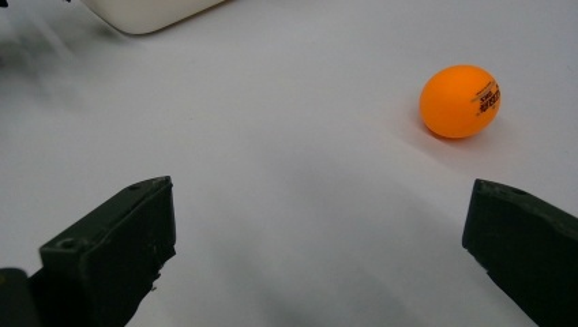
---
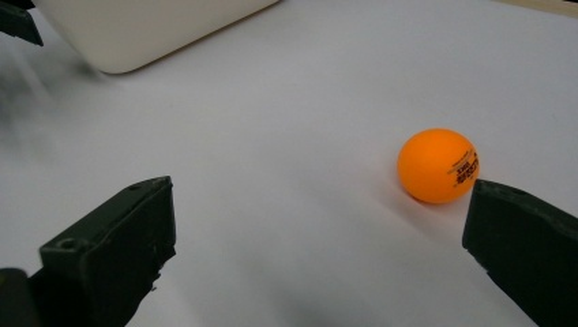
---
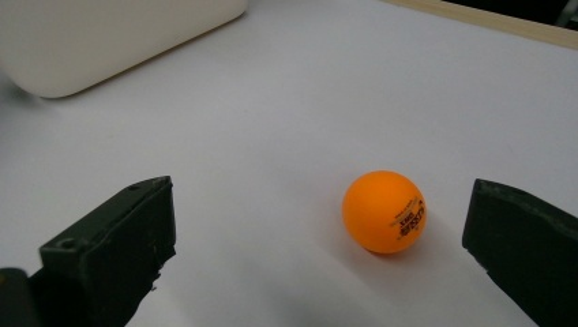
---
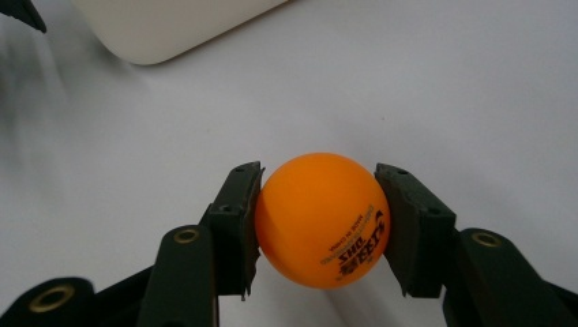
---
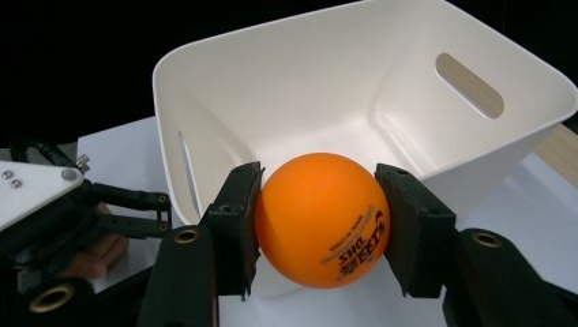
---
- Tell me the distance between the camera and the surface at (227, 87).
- 0.282 meters
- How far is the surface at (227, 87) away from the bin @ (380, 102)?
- 0.191 meters
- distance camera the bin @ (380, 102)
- 0.365 meters
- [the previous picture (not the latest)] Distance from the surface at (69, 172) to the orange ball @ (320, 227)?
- 0.180 meters
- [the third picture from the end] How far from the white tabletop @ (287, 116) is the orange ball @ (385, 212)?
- 0.119 meters
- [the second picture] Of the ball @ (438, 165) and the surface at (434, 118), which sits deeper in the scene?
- The surface at (434, 118)
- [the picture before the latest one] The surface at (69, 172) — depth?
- 0.179 meters
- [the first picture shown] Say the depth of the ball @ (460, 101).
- 0.152 meters
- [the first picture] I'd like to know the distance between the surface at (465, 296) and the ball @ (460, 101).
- 0.093 meters
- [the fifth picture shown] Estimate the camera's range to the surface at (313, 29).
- 0.275 meters
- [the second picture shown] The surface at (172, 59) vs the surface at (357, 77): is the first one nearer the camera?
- No
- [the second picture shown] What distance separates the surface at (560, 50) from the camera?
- 0.241 meters
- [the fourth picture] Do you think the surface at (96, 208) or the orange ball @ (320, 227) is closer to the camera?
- The orange ball @ (320, 227)
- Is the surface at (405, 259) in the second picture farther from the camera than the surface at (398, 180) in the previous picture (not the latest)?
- Yes
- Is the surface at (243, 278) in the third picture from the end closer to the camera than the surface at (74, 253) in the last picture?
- Yes
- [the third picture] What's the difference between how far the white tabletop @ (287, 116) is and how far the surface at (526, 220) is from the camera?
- 0.154 meters
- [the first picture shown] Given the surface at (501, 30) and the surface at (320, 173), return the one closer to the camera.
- The surface at (320, 173)
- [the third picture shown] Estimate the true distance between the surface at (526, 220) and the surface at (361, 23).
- 0.295 meters
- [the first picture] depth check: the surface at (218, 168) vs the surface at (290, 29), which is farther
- The surface at (290, 29)
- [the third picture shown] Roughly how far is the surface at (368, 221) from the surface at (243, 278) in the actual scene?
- 0.068 meters
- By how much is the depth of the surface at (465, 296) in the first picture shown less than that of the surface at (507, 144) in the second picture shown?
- 0.066 meters
